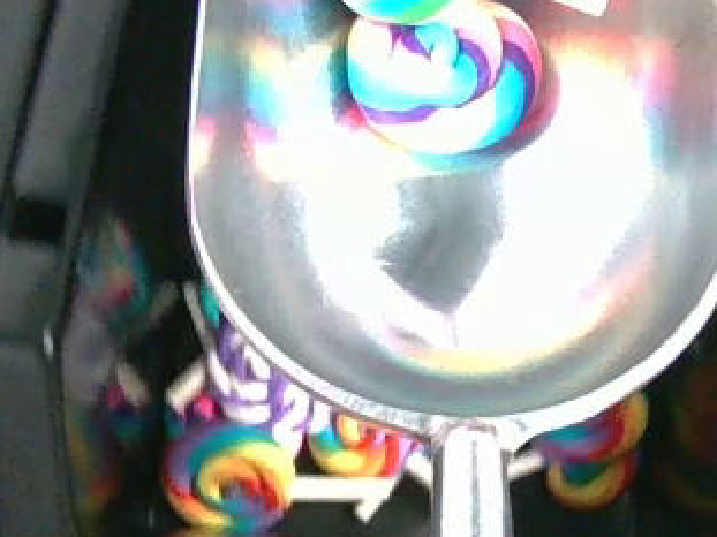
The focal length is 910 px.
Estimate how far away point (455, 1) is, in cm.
11.4
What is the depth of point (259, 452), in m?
0.173
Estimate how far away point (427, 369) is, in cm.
9.3
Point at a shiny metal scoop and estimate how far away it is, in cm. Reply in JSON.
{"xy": [476, 305], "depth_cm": 9.9}
